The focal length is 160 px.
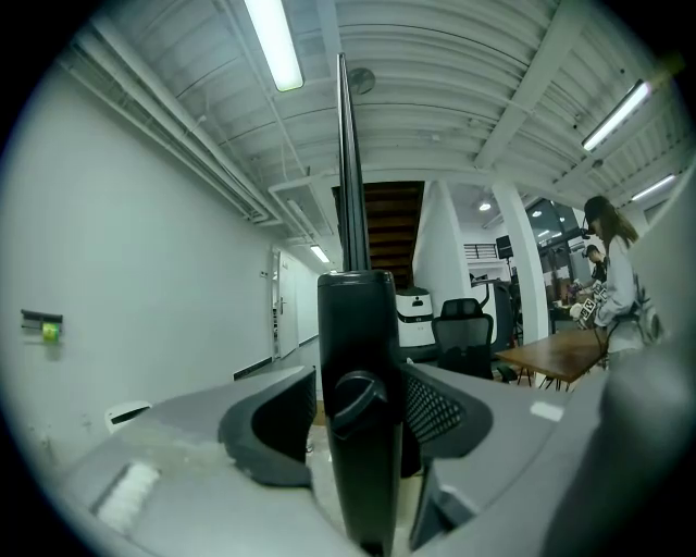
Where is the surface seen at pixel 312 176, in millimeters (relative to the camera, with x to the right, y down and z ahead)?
(-426, -1145, 1621)

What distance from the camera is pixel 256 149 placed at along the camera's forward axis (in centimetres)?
136.3

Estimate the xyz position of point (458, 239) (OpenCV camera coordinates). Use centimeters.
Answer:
(117.1, -43.9, 158.5)

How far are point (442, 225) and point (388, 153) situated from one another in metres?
1.060

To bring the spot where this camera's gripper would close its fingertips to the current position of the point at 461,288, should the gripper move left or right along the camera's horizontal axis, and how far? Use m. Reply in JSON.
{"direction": "right", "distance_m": 1.157}

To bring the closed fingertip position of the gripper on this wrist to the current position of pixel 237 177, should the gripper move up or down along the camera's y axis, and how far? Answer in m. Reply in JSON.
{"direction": "up", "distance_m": 1.095}

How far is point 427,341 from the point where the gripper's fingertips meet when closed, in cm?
230.0

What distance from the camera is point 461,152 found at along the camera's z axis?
146.7cm

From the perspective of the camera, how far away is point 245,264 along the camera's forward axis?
2088 mm

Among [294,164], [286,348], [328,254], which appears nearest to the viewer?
[294,164]

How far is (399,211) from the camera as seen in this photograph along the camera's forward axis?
2271 millimetres

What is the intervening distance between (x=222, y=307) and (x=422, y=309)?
99.01 inches

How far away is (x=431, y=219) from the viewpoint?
2084mm

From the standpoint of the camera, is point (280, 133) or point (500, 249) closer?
point (280, 133)

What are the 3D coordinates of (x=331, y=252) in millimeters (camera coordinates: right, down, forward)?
(-491, -665, 3980)

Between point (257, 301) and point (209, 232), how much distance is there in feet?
3.980

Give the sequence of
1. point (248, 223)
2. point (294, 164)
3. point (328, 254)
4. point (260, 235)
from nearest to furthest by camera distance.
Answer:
point (294, 164)
point (248, 223)
point (260, 235)
point (328, 254)

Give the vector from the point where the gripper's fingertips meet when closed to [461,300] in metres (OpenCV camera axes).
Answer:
(0.906, 0.119, 1.096)

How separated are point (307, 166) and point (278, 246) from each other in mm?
1740

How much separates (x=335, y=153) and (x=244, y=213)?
142.4 cm

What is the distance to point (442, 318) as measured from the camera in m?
1.256

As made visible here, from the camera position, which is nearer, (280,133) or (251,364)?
(280,133)

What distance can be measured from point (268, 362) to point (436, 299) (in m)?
2.718

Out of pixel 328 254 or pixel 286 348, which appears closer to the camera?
pixel 286 348

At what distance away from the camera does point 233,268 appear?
6.052 ft

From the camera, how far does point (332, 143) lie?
4.740 ft

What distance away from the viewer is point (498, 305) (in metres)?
1.605
